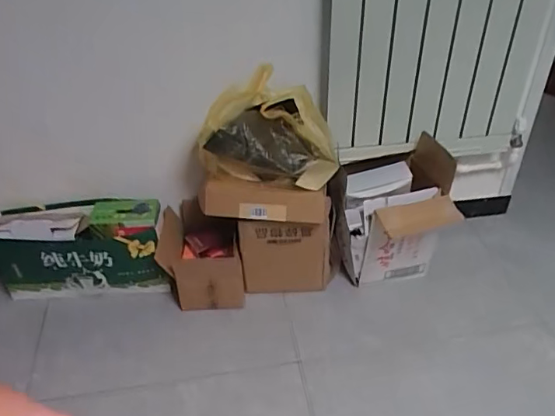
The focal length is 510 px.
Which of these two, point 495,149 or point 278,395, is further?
point 495,149

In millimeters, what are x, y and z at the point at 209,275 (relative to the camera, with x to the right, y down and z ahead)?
(-194, 192, 1454)

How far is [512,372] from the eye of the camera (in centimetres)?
142.8

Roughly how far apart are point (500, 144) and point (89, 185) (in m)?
1.30

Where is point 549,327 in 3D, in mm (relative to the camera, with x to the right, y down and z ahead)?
(816, 360, 1527)

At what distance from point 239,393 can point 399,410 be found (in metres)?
0.43

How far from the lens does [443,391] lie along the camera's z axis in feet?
4.59

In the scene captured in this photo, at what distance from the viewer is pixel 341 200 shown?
1.54 m

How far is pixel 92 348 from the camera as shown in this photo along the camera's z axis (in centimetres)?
146.9

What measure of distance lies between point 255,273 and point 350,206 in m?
0.38

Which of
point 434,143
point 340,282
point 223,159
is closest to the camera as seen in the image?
point 223,159

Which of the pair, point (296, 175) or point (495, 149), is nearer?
point (296, 175)

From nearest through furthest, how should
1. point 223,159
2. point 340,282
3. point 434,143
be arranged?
point 223,159
point 434,143
point 340,282

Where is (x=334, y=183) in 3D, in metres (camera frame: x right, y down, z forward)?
(0.170, -0.073, 1.520)

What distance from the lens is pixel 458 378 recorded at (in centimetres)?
141.9

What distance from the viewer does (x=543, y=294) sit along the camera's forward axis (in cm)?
160.9

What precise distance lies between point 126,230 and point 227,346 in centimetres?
44.9

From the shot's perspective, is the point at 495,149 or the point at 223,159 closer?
the point at 223,159

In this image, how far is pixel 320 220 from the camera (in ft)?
4.74

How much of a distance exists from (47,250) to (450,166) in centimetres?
123.9

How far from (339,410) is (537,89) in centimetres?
117.3

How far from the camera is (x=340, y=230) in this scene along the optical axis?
1.57 m

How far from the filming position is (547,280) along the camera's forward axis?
165.2cm
